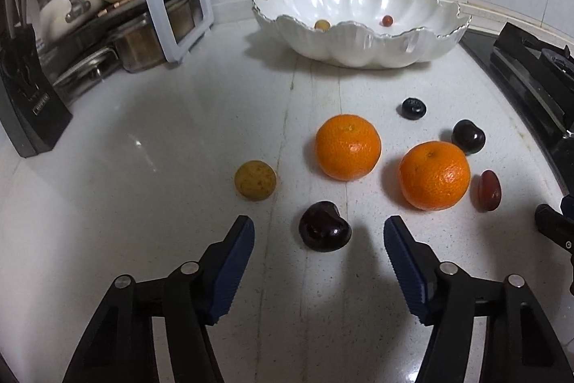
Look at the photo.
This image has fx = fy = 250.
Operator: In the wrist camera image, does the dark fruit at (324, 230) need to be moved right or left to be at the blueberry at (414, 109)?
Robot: Right
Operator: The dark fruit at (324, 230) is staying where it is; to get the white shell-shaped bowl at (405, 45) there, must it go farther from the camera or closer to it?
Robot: Closer
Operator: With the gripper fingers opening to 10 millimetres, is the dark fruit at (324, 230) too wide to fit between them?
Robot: Yes
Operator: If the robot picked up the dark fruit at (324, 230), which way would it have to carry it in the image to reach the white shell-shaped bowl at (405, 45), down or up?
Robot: Up
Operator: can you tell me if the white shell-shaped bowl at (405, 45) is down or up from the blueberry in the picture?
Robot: Up
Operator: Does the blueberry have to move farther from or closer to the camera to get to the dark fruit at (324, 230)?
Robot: Closer
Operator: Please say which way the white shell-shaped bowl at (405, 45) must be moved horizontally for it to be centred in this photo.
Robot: Left
